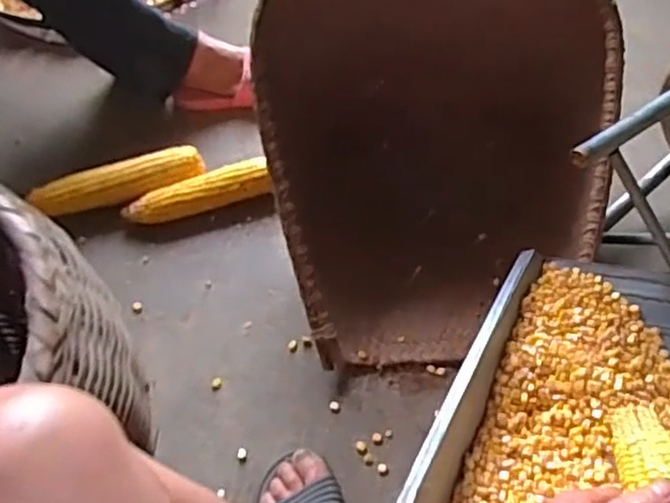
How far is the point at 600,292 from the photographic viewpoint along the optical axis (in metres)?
0.81

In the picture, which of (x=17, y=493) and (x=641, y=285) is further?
(x=641, y=285)

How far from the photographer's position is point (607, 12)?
0.81 metres

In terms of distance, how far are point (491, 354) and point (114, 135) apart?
2.569 ft

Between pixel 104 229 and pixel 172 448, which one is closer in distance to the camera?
pixel 172 448

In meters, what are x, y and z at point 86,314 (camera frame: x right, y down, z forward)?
(-0.193, 0.050, 0.613)

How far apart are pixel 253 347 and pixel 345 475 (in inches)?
8.70

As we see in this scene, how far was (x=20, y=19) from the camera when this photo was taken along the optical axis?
1293 mm

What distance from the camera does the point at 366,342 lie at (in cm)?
92.6

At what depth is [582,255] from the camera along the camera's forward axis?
84.6cm

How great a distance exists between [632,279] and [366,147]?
415 millimetres

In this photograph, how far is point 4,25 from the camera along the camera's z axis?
1311 millimetres

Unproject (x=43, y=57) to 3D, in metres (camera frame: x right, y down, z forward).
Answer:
(-0.483, -0.336, 1.305)

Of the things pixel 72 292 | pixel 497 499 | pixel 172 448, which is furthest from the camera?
pixel 172 448

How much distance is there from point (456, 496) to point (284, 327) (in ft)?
1.23

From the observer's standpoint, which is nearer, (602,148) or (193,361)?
(602,148)

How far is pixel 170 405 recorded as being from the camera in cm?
93.4

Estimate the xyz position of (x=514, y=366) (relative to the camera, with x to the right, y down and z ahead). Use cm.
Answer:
(20.6, 13.1, 76.0)

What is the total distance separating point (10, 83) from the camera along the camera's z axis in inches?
51.08

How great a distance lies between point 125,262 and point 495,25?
0.62m

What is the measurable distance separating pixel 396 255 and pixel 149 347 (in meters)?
0.35

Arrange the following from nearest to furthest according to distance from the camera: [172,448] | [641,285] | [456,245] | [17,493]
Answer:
[17,493] < [641,285] < [172,448] < [456,245]

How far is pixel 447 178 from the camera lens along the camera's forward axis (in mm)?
999
